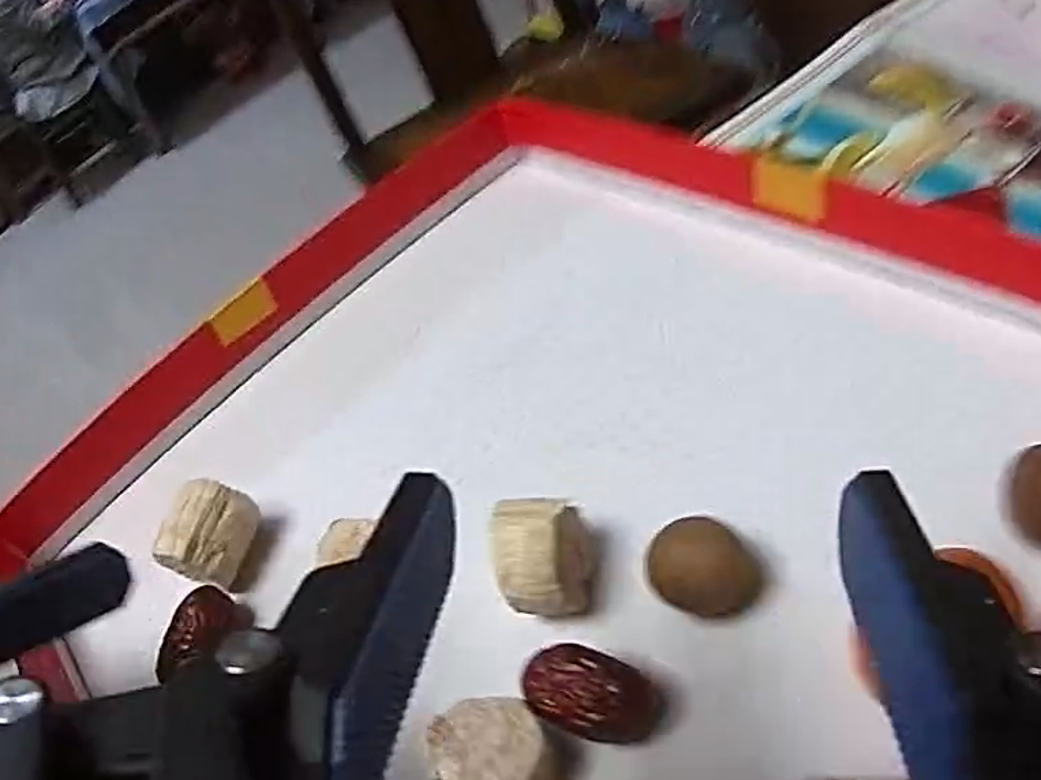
Suppose a caption reads 'the beige chunk appears on the right side of the brown fruit at (703, 566)'. Is the caption correct?

no

If you spun the picture half a turn, which of the brown fruit at (703, 566) or the date would sit higher in the frame?

the date

If this image were displayed normally, would the brown fruit at (703, 566) show up on the right or left half?

right

Between the red-rimmed white tray at (243, 311) and the image centre, which has the larger pixel x-coordinate, the object or the centre?

the centre

